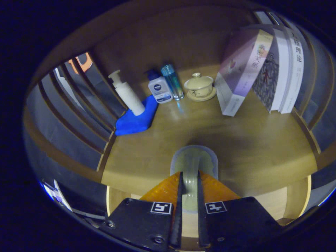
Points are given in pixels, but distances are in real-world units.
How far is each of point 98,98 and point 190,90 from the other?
0.28m

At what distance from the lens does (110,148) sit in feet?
1.04

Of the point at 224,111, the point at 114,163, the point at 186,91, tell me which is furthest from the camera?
the point at 186,91

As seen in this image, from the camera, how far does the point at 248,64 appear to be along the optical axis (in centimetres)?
12.2

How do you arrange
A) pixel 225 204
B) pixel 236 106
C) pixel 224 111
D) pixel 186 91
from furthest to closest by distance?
pixel 186 91 → pixel 224 111 → pixel 236 106 → pixel 225 204

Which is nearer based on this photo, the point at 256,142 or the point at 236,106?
the point at 256,142

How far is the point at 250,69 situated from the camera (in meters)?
0.13

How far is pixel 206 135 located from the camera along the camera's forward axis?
22.1 centimetres

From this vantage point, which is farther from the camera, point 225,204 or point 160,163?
point 160,163

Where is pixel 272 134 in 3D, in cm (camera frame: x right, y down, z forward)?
(20.3, 1.8, 15.0)

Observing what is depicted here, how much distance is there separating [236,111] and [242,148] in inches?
4.35

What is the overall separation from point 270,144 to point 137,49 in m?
0.43

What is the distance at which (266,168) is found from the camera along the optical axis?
0.12 m

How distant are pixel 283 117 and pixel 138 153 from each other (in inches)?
14.32

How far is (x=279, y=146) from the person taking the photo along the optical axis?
126 millimetres

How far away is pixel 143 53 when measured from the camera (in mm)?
258

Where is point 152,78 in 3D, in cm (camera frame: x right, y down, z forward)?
(-5.0, -15.6, 29.6)

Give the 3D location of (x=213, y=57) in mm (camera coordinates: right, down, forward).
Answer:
(115, -225, 239)

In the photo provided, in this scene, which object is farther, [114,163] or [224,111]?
[114,163]

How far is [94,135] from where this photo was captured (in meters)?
0.29

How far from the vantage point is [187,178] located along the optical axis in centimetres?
12.8

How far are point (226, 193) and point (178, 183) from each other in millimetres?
55
